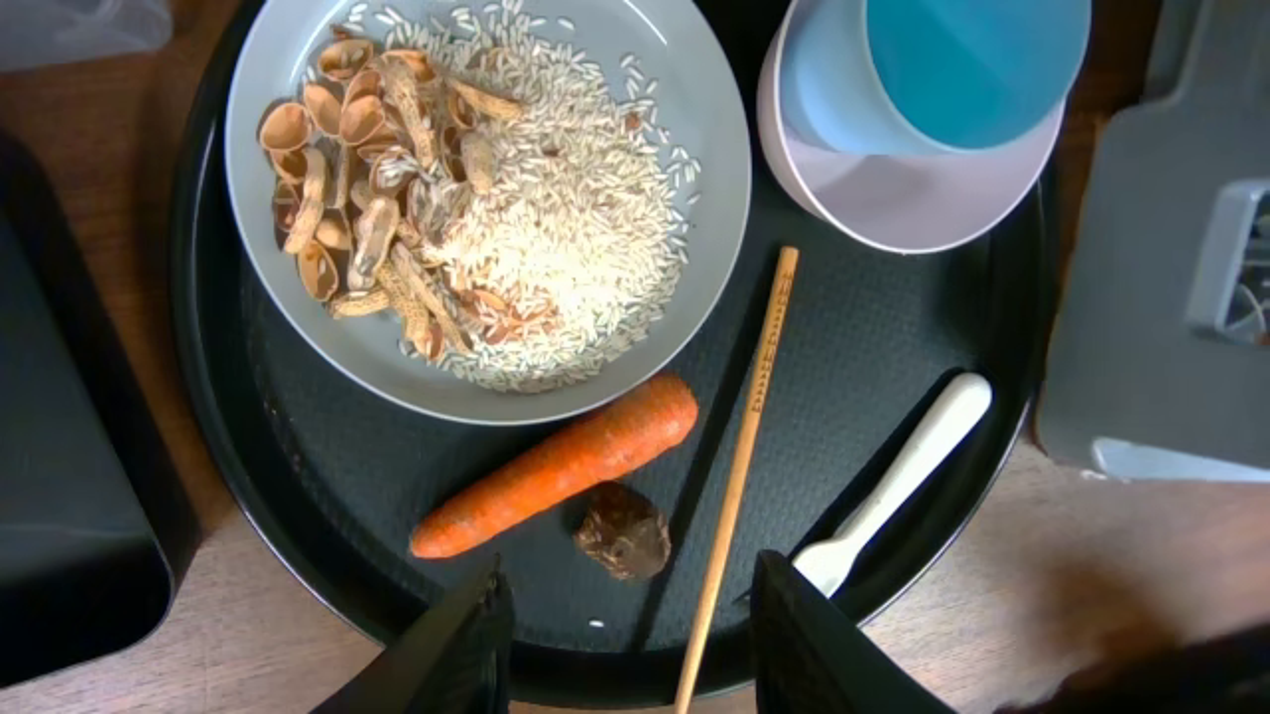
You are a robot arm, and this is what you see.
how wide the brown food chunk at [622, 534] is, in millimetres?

43 mm.

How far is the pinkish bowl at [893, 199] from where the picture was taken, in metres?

0.258 m.

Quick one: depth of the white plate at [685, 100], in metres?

0.257 m.

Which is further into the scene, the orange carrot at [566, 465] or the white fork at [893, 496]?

The white fork.

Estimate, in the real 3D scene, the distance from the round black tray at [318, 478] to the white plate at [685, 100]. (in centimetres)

21.2 cm.

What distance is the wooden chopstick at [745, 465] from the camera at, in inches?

11.2 in.

